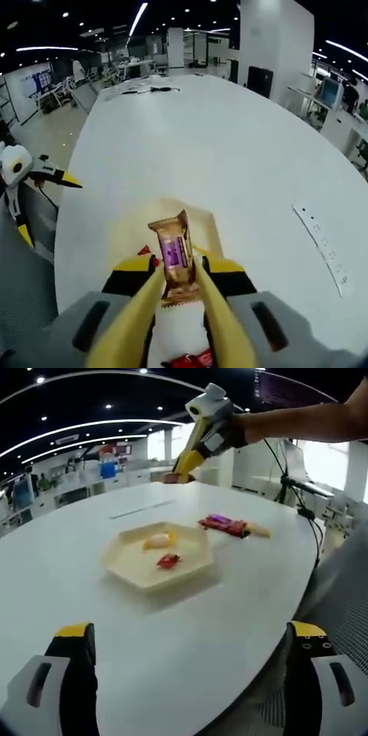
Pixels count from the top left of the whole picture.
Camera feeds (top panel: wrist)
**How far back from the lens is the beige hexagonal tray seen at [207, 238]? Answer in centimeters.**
It's 29.0 centimeters away.

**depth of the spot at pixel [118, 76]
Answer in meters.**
It's about 4.330 meters away.

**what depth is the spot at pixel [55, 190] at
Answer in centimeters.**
About 146.1 centimeters from the camera.

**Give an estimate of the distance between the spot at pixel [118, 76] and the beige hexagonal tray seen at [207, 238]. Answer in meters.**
That's roughly 6.016 meters.

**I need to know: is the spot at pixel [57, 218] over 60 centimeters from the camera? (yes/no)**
No

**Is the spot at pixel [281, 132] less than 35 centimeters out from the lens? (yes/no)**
No

